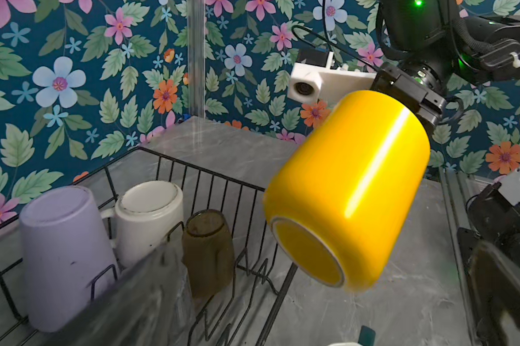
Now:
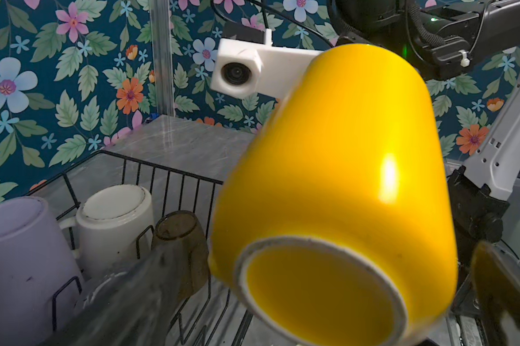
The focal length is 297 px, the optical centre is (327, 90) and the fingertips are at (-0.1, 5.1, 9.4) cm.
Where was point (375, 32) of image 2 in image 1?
[422, 50]
